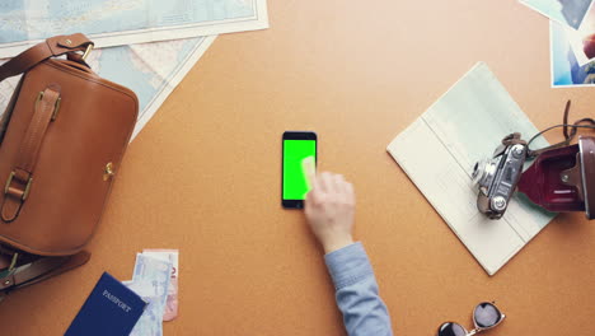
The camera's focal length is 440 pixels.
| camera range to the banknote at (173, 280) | 79 cm |
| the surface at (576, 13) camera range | 83 cm |
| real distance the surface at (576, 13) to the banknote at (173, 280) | 90 cm |
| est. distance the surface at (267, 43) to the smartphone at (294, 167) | 24 cm |
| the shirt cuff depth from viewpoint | 75 cm |
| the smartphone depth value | 80 cm |
